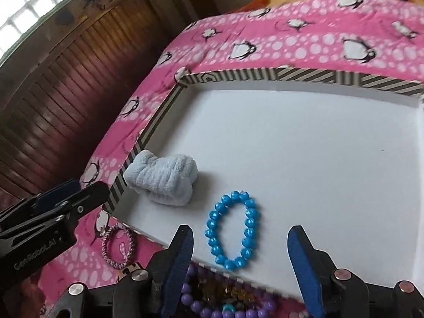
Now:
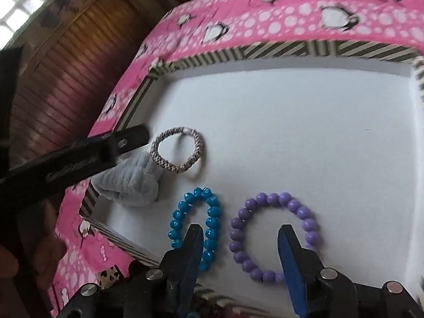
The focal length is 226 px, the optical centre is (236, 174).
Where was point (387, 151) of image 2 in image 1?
[397, 169]
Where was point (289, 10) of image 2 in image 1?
[314, 38]
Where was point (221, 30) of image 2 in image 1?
[248, 48]
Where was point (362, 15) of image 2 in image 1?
[379, 50]
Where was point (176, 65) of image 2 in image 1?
[208, 77]
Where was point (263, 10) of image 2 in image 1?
[289, 35]
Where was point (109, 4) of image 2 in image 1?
[133, 7]
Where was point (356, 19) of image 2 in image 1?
[373, 53]
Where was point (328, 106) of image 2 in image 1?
[350, 129]
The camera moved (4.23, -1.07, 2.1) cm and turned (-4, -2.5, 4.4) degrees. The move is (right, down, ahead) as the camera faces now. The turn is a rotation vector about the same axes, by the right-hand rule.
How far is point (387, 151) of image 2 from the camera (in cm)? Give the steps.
Same point in image 1: (397, 169)
Lens distortion: too large to triangulate
Estimated depth ≈ 14.7 cm
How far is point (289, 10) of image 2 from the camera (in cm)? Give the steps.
Same point in image 1: (314, 38)
Lens distortion: too large to triangulate
Estimated depth ≈ 25.2 cm
